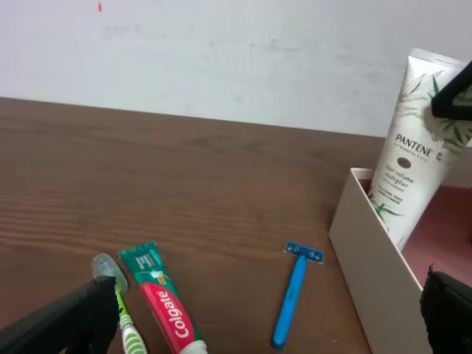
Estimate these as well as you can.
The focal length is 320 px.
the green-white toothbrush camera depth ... 0.260 meters
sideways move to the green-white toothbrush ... 0.129 meters left
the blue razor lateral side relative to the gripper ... right
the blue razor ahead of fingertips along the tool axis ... 0.196 meters
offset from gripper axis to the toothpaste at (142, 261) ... 0.109 meters left and 0.120 meters down
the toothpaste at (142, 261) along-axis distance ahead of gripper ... 0.152 meters
